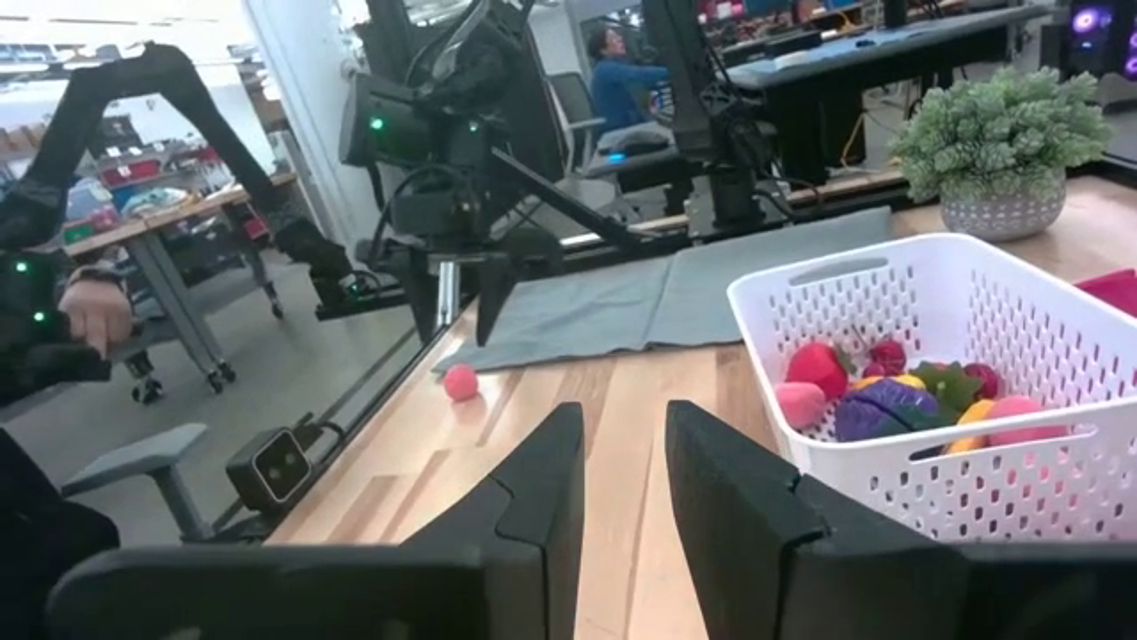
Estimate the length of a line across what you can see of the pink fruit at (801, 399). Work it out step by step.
True span ~ 2.9 cm
Endpoints: (795, 382), (811, 427)
Span in the image = sqrt((811 - 795)**2 + (427 - 382)**2) = 48 px
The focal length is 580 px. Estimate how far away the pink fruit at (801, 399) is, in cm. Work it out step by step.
Depth = focal length * true span / span in the image = 580 * 2.9 / 48 = 35.0 cm
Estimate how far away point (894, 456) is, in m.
0.21
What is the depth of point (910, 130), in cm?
52.5
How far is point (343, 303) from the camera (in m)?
0.88
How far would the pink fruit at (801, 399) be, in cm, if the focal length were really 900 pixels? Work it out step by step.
Depth = focal length * true span / span in the image = 900 * 2.9 / 48 = 54.4 cm
